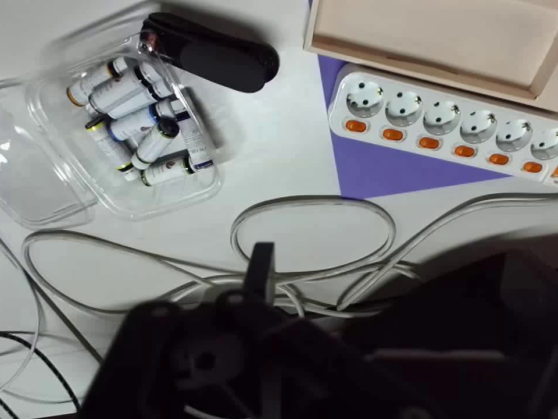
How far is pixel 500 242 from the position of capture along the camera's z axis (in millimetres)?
583

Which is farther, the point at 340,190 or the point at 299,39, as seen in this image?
the point at 340,190

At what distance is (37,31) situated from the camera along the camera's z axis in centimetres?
45.9

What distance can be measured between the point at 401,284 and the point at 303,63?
0.364m

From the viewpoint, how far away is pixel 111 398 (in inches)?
3.24

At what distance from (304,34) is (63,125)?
296mm

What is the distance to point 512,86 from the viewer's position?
44.9 cm

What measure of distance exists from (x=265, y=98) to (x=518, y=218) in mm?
374

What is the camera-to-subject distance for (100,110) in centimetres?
48.2

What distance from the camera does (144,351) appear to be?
0.095 m

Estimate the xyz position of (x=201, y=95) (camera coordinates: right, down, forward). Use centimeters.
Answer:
(-8.6, -12.9, 49.0)

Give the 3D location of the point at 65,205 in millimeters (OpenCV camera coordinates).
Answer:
(-279, -6, 583)

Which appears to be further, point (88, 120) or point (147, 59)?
point (88, 120)

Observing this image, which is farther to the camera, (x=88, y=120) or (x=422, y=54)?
(x=88, y=120)

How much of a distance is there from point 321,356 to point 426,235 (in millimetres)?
530

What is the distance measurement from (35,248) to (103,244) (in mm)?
101

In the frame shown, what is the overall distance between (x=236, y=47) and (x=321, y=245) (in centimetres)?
29.8

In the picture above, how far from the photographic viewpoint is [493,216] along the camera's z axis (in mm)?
557

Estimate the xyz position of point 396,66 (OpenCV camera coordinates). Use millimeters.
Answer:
(123, -149, 436)

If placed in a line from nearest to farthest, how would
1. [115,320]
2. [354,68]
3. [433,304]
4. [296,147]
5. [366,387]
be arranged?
1. [366,387]
2. [354,68]
3. [296,147]
4. [433,304]
5. [115,320]

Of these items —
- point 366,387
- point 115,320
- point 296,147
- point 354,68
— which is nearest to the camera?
point 366,387

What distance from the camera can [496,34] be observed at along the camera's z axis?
42.3 cm

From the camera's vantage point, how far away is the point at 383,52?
0.443 meters
